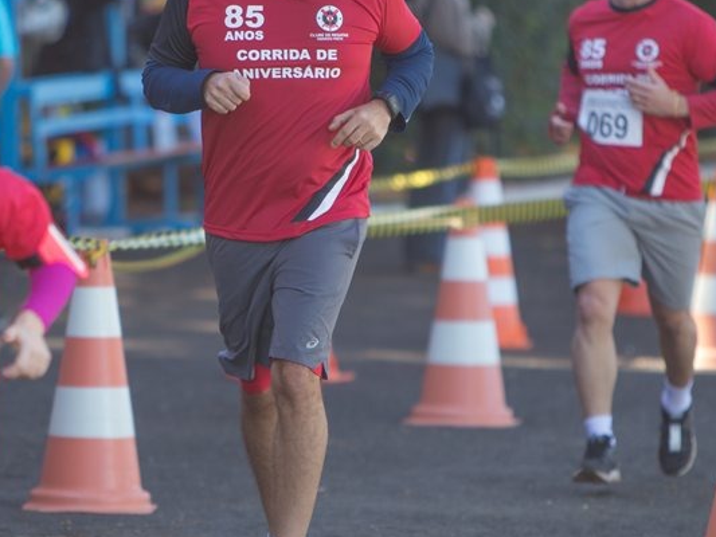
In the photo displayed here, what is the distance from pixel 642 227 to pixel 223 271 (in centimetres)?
518

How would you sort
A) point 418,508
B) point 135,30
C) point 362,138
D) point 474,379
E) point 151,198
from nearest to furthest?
point 362,138 → point 418,508 → point 474,379 → point 135,30 → point 151,198

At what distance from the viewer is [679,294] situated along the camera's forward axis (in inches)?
777

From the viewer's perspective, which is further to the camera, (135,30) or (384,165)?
(384,165)

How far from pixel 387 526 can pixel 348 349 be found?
10.8 metres

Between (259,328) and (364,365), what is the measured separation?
41.0ft

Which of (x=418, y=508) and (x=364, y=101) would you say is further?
(x=418, y=508)

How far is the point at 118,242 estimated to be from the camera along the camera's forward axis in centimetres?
1914

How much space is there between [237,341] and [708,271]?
43.2ft

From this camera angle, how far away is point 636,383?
2614 centimetres

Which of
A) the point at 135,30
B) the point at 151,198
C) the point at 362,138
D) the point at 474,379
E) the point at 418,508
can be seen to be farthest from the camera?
the point at 151,198

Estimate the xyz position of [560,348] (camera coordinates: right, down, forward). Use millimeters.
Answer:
(1135, 447, 29061)

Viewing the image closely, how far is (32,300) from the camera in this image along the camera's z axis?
10.6 metres

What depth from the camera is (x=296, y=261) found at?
14.3 m

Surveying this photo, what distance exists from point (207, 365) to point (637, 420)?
404 cm

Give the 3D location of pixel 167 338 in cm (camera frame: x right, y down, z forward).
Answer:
(-106, 39, 2888)

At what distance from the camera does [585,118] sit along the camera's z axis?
19.8 m

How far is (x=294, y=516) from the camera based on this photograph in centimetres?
1418

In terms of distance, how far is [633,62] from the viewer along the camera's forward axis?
19.6 metres

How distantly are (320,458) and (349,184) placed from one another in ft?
2.54

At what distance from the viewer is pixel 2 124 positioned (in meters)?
34.6

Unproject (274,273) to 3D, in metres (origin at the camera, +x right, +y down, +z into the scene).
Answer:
(-0.23, 0.01, 14.42)
